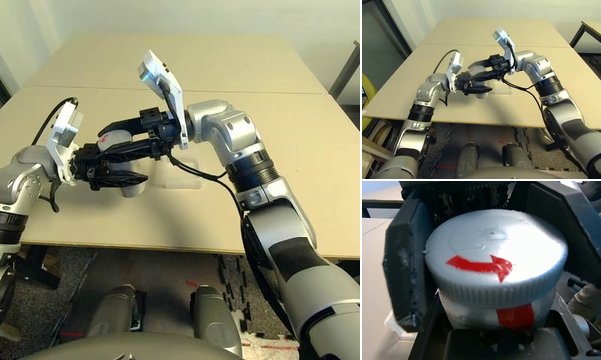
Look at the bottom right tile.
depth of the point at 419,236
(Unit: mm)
67 millimetres
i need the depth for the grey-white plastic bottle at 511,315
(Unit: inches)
2.4 inches
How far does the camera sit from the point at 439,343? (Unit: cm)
7.8 centimetres
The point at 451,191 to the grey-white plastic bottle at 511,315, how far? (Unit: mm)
86 millimetres
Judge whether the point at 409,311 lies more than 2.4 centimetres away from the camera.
yes
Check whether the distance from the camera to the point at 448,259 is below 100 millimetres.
yes
